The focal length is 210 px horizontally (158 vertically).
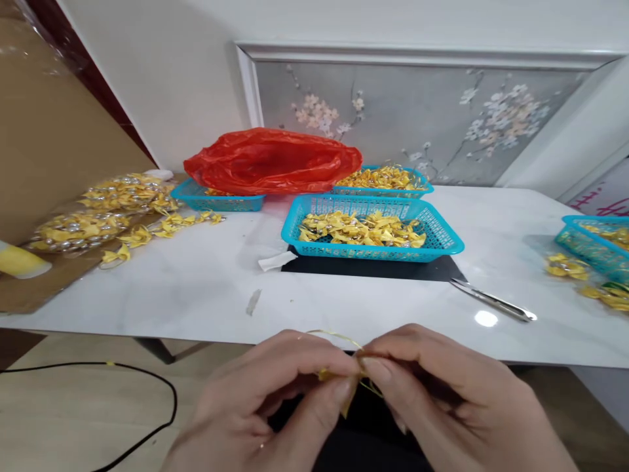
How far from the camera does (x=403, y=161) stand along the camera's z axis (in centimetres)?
61.3

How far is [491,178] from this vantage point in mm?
645

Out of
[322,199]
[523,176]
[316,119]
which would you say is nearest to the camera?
[322,199]

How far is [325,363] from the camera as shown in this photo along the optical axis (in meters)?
0.110

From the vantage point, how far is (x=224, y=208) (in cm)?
47.9

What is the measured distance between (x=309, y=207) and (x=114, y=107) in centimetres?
60.4

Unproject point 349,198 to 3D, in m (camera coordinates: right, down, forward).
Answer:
(0.076, -0.109, 0.457)

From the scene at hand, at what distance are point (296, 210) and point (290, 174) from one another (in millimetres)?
110

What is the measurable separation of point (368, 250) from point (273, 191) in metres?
0.246

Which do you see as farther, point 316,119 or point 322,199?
point 316,119

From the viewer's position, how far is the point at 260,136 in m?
0.435

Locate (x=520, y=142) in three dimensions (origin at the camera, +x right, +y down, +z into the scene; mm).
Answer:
(539, -324, 551)

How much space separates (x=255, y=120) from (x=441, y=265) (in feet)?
2.037

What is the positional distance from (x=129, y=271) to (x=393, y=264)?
43.1 centimetres

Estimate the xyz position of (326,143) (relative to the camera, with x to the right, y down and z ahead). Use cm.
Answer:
(2.6, -27.0, 45.9)

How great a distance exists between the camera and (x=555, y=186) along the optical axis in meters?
0.632

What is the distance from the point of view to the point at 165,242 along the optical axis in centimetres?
38.6

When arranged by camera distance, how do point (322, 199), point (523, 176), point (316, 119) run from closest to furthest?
point (322, 199), point (316, 119), point (523, 176)

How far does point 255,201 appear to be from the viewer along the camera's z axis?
0.467 meters

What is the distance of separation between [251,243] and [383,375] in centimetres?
32.8

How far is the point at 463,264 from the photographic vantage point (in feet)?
1.237

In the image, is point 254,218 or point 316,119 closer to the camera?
point 254,218
